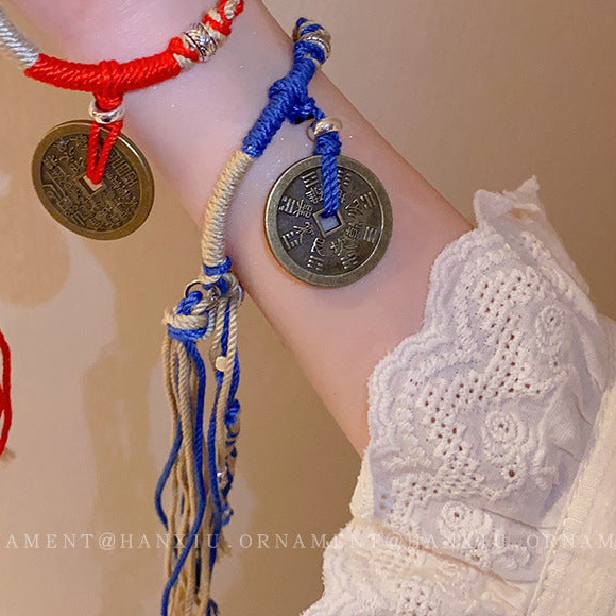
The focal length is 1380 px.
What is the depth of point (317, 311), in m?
0.271
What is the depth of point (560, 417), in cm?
26.4
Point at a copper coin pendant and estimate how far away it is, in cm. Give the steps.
Location: (332, 234)
Opposite edges: (267, 204), (389, 241)
Span in pixels = sqrt((389 - 267)^2 + (241 - 204)^2) = 127 px
True span ≈ 2.5 cm
Depth = focal length * true span / span in pixels = 1380 * 2.5 / 127 = 27.2 cm
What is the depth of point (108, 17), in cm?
26.3
